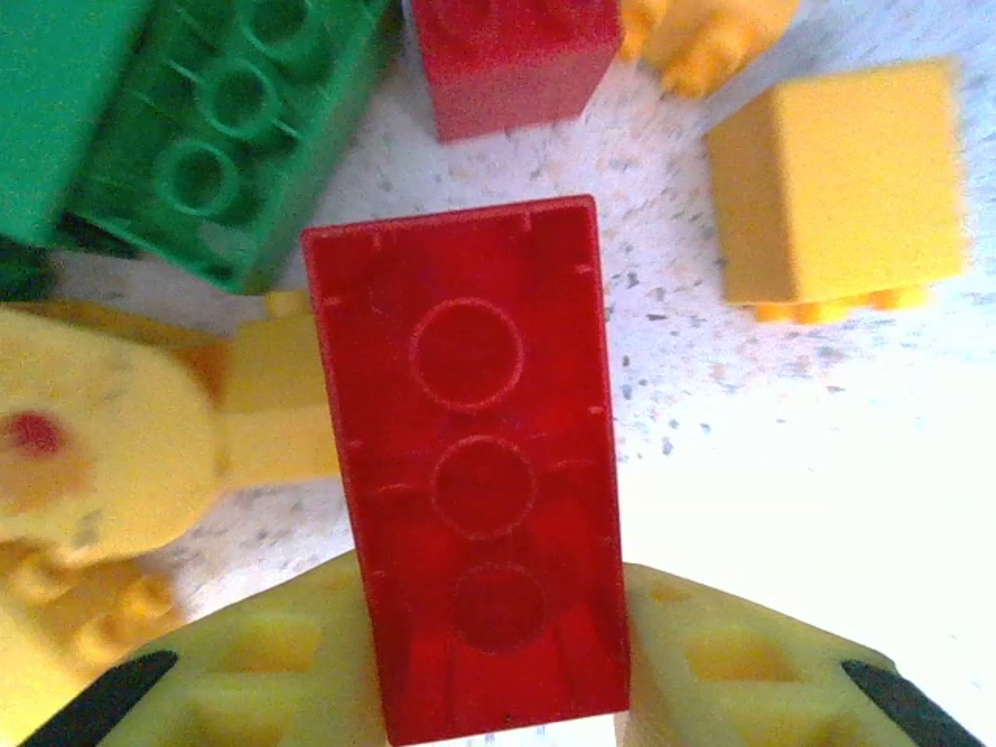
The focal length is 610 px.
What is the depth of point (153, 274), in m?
0.130
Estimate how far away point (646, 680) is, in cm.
6.1
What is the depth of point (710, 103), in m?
0.133
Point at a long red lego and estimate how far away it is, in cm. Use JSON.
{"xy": [461, 327], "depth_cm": 6.5}
